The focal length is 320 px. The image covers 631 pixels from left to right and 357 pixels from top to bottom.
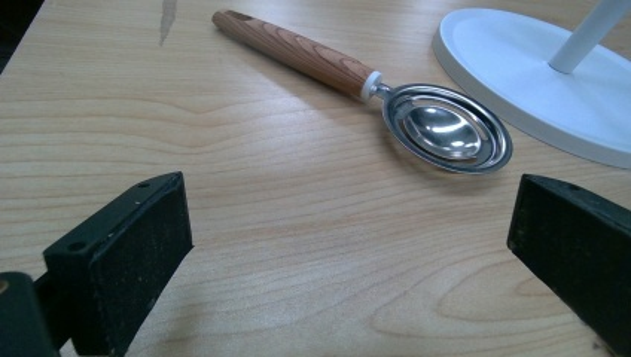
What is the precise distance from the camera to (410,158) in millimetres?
173

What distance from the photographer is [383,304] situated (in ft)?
0.387

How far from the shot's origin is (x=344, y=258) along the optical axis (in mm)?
127

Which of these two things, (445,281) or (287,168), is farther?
(287,168)

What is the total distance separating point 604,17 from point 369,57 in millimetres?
168

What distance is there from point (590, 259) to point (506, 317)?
0.069 metres

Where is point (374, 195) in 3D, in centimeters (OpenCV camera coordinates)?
(2.7, 0.8, 15.1)

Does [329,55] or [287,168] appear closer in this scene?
[287,168]

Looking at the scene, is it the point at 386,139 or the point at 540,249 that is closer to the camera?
the point at 540,249

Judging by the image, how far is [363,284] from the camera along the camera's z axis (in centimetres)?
12.2

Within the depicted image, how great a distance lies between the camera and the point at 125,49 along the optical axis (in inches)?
7.41

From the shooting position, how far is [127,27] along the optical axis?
0.204m

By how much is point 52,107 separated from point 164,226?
0.400 feet

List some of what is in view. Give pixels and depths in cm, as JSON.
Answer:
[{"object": "measuring spoon", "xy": [447, 134], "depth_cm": 17.3}]

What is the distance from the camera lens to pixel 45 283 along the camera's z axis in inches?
2.17

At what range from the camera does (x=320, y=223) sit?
0.445ft

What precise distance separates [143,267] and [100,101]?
0.126m

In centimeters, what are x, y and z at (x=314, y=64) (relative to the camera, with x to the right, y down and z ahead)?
(-0.1, -6.8, 19.1)
